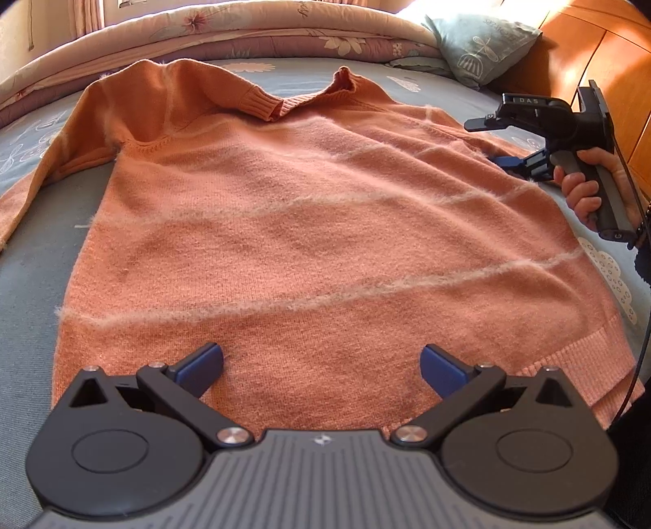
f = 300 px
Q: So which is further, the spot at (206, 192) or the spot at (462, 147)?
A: The spot at (462, 147)
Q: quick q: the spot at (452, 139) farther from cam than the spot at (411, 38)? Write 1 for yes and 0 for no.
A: 0
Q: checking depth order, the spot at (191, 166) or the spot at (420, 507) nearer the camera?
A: The spot at (420, 507)
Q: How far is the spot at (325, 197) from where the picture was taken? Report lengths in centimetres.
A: Approximately 23.5 centimetres
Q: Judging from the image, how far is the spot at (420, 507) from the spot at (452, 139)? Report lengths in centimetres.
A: Approximately 42.6 centimetres
